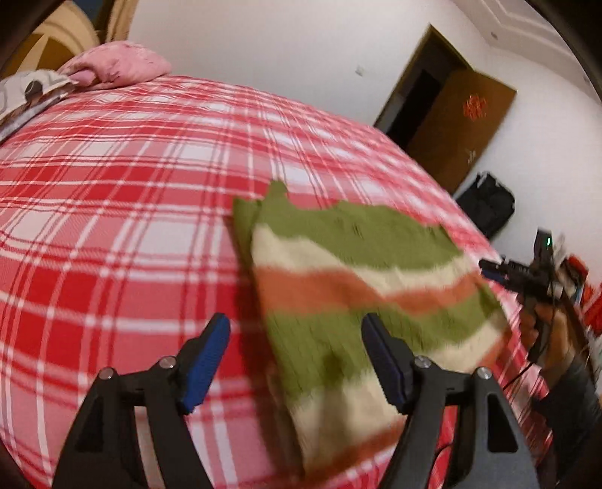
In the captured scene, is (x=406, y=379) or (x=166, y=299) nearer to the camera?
(x=406, y=379)

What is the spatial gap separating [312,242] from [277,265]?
0.051 meters

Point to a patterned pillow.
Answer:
(30, 94)

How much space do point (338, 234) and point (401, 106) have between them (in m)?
4.478

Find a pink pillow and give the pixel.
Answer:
(117, 70)

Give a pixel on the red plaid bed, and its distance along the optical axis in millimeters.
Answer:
(113, 211), 168 millimeters

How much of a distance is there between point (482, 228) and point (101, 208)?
2.408 meters

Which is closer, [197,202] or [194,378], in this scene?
[194,378]

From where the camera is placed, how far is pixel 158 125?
1.002 ft

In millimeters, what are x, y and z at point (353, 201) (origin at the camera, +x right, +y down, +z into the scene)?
(98, -90, 366)

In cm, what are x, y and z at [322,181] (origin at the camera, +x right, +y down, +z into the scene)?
(4.9, -12.9, 37.9)

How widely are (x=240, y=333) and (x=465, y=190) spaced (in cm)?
260.0

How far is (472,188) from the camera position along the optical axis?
1762 millimetres

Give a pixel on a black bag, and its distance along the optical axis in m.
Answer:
[485,203], 1.586 m

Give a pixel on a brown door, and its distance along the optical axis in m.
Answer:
(455, 132), 1.849 m

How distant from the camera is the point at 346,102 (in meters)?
1.824

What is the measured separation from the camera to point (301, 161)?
15.83 inches

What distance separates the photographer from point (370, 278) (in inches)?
8.80

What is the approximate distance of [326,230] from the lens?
26.4cm

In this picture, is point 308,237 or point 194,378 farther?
point 308,237

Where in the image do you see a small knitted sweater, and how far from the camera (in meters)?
(358, 286), 0.181 meters

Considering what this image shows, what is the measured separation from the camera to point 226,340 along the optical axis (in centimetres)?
11.0

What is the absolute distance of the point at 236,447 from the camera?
0.095 metres
